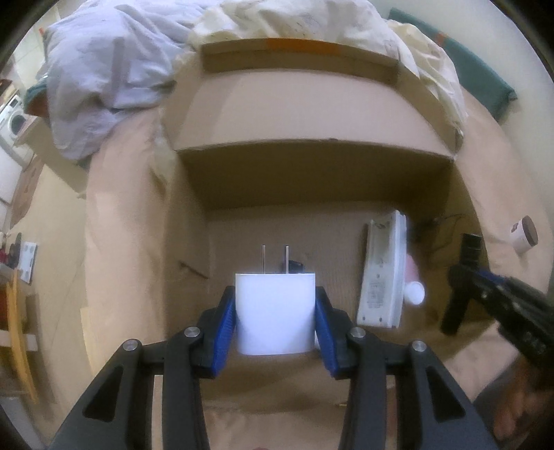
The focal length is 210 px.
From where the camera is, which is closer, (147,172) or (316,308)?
(316,308)

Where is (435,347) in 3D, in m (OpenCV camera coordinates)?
(0.200, 0.139, 0.182)

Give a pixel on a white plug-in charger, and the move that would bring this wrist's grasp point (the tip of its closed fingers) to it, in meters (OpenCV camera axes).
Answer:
[275, 313], offset (0.001, 0.002, -0.035)

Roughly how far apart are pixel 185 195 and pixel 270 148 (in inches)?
3.04

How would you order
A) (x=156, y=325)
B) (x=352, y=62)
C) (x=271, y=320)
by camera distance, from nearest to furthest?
1. (x=271, y=320)
2. (x=156, y=325)
3. (x=352, y=62)

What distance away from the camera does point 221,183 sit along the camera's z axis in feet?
0.613

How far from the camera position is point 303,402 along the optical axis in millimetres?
167

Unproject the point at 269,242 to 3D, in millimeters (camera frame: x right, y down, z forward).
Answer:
(-6, 7, 227)

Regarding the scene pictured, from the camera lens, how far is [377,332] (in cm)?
19.5

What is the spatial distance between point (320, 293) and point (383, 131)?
159mm

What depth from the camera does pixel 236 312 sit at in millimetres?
99

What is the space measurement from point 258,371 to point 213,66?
0.361 m

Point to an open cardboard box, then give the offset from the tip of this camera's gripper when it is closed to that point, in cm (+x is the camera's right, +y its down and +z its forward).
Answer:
[312,114], offset (3.3, -14.1, 3.4)

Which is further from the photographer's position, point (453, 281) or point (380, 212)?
point (380, 212)

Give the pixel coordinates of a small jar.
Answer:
(523,235)

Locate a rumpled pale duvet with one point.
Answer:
(114, 62)

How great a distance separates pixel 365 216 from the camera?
0.792ft

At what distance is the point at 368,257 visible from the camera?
21.2cm

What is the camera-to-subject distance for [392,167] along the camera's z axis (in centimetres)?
17.8

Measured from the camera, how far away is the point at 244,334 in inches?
3.71

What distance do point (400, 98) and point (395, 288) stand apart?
241 millimetres
